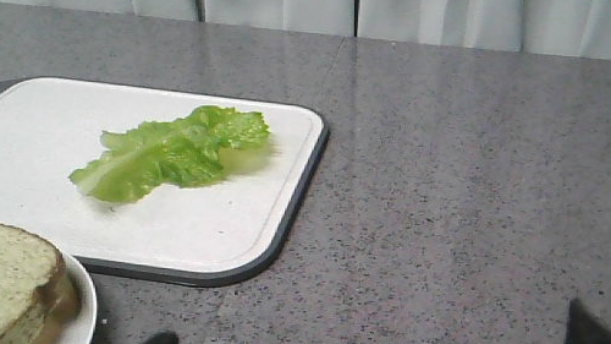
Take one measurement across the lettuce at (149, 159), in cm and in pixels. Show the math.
True span ~ 15.0 cm
Opposite edges: (70, 180), (268, 128)
Span in pixels = sqrt((268 - 70)**2 + (180 - 128)**2) = 205 px
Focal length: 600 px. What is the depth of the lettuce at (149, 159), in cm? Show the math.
Distance from the camera = focal length * true span / span in pixels = 600 * 15.0 / 205 = 43.9 cm
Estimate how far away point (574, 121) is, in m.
0.585
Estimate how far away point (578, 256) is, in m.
0.420
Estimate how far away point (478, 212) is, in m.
0.456
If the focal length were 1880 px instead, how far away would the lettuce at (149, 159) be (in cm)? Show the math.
Distance from the camera = focal length * true span / span in pixels = 1880 * 15.0 / 205 = 137.6 cm
